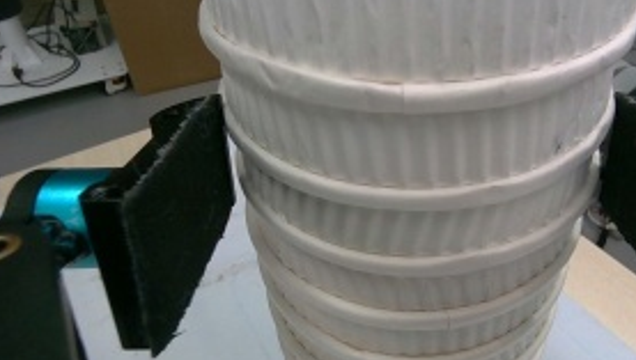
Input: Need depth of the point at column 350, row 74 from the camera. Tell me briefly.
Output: Depth: 0.065 metres.
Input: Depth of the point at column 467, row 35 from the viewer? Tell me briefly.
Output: Depth: 0.059 metres.
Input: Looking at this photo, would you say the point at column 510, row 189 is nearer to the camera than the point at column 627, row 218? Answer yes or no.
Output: Yes
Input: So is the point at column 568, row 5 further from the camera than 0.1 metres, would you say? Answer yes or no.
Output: No
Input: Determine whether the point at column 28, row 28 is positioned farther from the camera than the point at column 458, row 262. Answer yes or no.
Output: Yes
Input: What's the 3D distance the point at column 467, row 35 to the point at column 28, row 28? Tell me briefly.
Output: The distance is about 2.630 metres.
